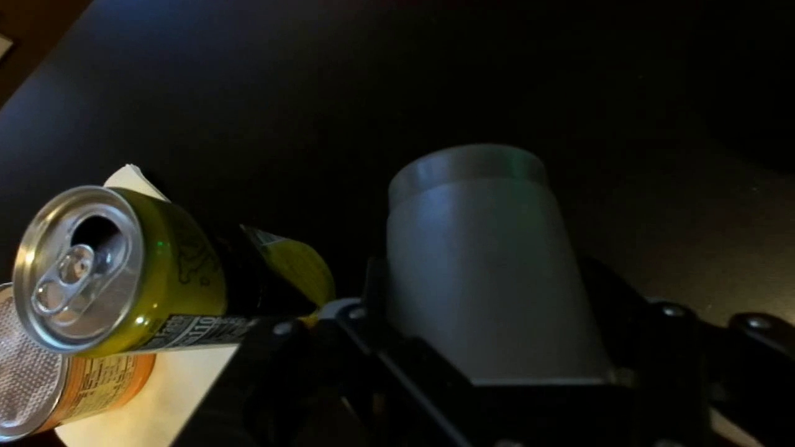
Input: is the yellow-green can thinner than 10 centimetres across
Output: yes
Input: How far is the yellow-green can from me, looking through this camera? No need to be exact.
Output: In this image, the depth of the yellow-green can is roughly 14 centimetres.
Input: I'd like the real length of the yellow-green can, please. No need to be exact.
Output: The maximum extent of the yellow-green can is roughly 14 centimetres.
